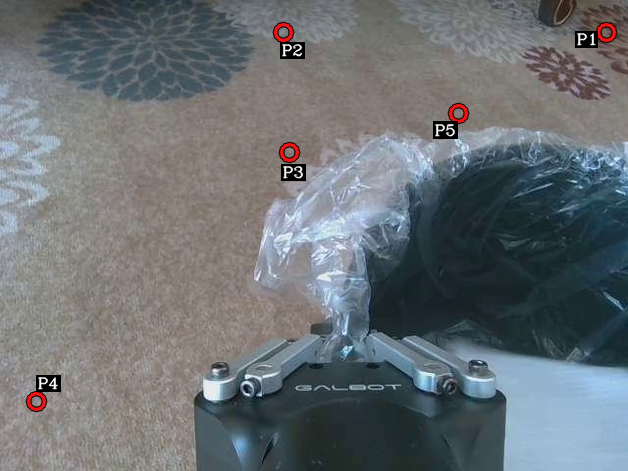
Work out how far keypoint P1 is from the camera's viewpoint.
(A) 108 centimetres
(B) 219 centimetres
(A)
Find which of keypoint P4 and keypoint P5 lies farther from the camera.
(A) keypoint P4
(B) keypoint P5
(B)
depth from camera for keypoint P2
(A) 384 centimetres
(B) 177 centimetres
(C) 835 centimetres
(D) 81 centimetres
(D)
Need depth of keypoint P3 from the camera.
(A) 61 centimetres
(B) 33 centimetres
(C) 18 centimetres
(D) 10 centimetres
(A)
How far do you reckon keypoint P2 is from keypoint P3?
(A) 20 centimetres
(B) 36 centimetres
(B)
